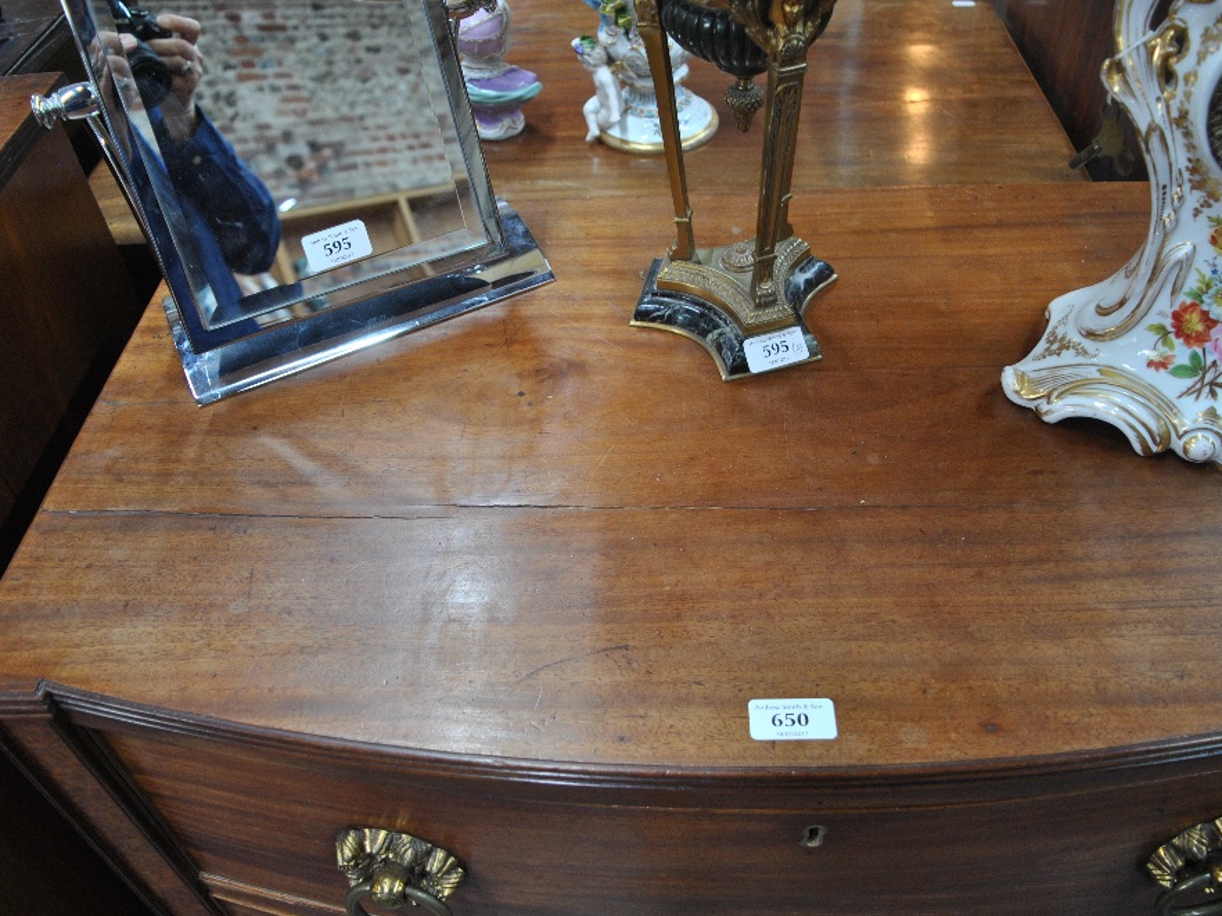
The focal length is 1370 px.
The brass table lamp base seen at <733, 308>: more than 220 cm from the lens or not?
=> no
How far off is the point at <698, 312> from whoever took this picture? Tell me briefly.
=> 106.1 cm.
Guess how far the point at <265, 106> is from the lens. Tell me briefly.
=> Around 97.8 cm.
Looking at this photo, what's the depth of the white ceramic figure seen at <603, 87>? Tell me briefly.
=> It's roughly 130.3 cm from the lens.
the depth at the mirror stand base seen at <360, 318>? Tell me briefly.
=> It's roughly 107.8 cm from the lens.
